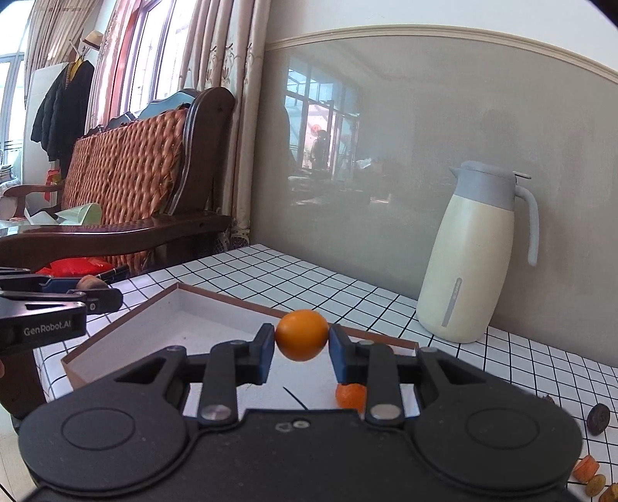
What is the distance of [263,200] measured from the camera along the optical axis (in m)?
0.76

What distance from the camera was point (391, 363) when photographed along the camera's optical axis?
0.262 feet

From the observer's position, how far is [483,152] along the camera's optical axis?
42.4 cm

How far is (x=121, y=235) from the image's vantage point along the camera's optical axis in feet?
1.59

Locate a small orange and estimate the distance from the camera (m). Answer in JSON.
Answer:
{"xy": [302, 334], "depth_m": 0.135}

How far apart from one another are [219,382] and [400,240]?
0.55 metres

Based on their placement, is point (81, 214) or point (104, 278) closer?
point (104, 278)

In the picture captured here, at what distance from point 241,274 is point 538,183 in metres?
0.60

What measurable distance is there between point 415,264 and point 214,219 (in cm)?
48.1

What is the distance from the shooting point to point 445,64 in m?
0.41

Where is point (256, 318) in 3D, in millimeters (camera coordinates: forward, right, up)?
(362, -58, -72)

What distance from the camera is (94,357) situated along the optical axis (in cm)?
23.6

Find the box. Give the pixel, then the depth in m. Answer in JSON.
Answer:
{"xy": [162, 324], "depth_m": 0.352}

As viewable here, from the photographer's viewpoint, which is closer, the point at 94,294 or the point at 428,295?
the point at 94,294

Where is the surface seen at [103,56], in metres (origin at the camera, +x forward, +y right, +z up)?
(1.228, -1.366, 1.414)

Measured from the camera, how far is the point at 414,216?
534 mm

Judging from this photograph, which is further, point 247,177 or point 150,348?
point 247,177

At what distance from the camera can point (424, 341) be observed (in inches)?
15.70

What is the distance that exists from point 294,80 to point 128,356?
0.69m
